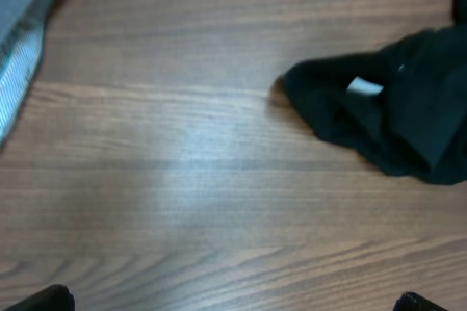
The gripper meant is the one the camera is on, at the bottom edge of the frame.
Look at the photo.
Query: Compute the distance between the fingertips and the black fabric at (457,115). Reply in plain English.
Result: Around 34.4 centimeters to the black fabric at (457,115).
